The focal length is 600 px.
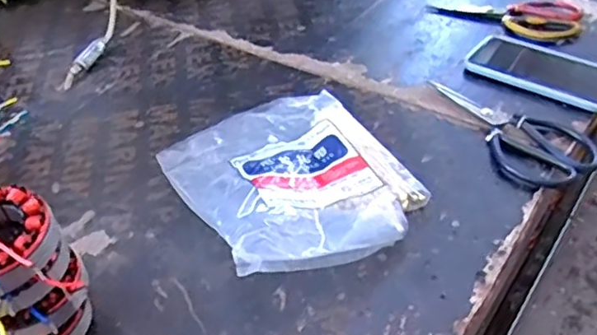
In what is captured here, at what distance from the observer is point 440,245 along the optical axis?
51.5 centimetres

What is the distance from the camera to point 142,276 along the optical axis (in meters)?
0.521

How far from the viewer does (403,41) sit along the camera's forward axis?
0.774m

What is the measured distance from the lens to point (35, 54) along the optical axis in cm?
81.9

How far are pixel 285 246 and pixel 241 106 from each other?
28.2 cm

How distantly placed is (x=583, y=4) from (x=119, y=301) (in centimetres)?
68.1

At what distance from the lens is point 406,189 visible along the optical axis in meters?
0.558

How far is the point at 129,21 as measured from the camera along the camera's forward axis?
0.850 meters

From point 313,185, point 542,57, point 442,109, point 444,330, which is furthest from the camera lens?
point 542,57

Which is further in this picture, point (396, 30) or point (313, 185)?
point (396, 30)

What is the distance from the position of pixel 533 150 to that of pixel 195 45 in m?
0.443

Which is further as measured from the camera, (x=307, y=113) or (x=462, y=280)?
(x=307, y=113)

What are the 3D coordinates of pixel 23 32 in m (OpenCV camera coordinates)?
(-0.401, -0.196, 0.878)

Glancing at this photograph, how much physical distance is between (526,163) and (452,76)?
172mm

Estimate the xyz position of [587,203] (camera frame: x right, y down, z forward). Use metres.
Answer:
(0.600, 0.076, 1.247)

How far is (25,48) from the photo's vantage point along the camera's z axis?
0.836 meters

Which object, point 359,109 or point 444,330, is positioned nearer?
point 444,330

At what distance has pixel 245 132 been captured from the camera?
63.9 cm

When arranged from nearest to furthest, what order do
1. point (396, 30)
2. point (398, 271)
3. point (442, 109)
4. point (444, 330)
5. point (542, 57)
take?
point (444, 330), point (398, 271), point (442, 109), point (542, 57), point (396, 30)

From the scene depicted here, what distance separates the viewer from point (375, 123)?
0.652 metres

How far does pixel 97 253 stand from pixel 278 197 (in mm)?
175

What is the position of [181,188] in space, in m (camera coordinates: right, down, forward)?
(-0.114, 0.021, 0.583)

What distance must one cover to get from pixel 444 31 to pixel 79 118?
0.468 metres
